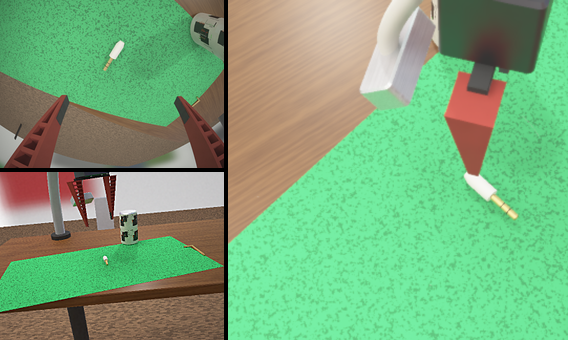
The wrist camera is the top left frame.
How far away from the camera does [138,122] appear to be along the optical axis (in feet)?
1.05

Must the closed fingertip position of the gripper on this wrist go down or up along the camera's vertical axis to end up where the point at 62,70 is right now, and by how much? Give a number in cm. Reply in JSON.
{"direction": "up", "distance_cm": 3.8}

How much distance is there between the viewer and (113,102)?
26.1 cm

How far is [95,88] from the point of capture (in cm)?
23.3

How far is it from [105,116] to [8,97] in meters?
2.26

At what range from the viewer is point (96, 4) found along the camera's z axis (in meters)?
0.14

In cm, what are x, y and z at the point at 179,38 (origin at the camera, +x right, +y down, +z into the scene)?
(12.4, -8.5, 16.4)

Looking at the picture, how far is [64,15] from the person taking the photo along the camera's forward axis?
0.461 ft

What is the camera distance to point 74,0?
0.416 ft

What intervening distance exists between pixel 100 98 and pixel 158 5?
22.3 cm

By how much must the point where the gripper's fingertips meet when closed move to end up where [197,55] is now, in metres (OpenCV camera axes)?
(0.174, -0.075, 0.104)

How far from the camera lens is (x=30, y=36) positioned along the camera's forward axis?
154mm

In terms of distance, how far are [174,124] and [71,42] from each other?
0.42 metres

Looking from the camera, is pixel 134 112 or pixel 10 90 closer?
pixel 134 112

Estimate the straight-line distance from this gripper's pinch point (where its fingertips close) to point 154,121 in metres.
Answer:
0.29

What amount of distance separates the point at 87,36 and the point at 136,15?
8.6 cm

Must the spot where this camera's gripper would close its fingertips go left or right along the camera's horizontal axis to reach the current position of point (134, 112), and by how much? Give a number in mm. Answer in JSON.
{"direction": "right", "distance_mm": 52}

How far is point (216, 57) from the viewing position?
0.599ft

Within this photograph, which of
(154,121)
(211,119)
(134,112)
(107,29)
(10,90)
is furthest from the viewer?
(10,90)

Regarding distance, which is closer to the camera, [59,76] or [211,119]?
[59,76]

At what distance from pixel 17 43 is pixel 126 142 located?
2.72 m

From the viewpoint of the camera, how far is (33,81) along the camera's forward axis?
21.7 cm

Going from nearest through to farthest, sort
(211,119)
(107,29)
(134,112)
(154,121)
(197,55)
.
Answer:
1. (107,29)
2. (197,55)
3. (134,112)
4. (154,121)
5. (211,119)

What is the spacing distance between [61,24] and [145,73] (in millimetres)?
181

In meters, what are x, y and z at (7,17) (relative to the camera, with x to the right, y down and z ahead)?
(-0.210, -0.135, 0.118)

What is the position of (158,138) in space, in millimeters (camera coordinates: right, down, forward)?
(1139, 1347, 2334)
